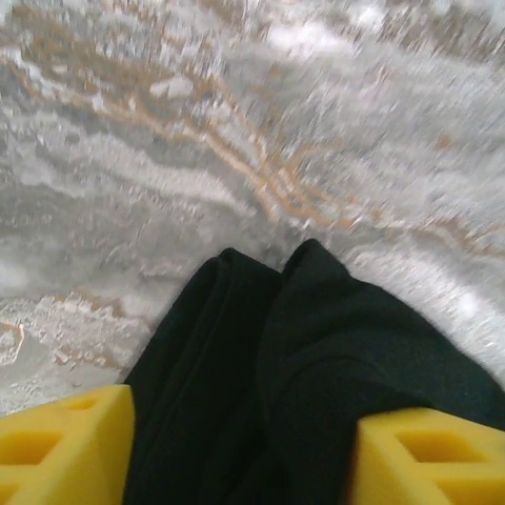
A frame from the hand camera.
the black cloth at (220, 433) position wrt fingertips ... left: 0.00 m, down: 0.05 m, forward: 0.04 m
